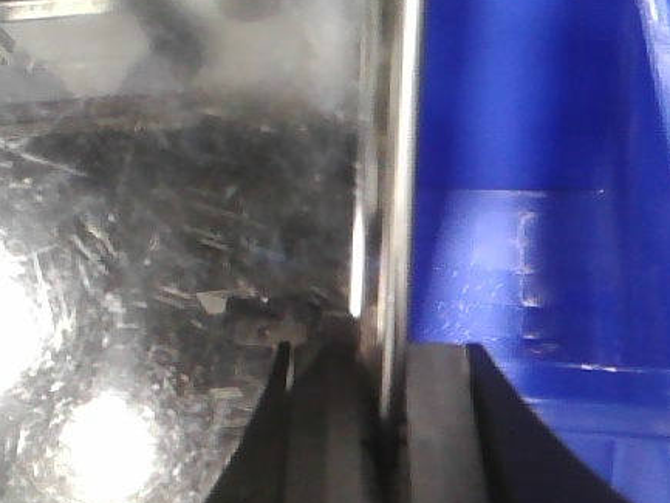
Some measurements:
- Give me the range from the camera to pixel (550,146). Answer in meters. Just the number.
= 0.568
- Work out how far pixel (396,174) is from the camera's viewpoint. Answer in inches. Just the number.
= 4.8
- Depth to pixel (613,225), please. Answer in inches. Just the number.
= 21.2
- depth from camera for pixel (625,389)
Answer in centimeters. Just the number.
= 22.4
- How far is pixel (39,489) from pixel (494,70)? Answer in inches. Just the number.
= 17.6
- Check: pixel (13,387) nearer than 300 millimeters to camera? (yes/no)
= Yes
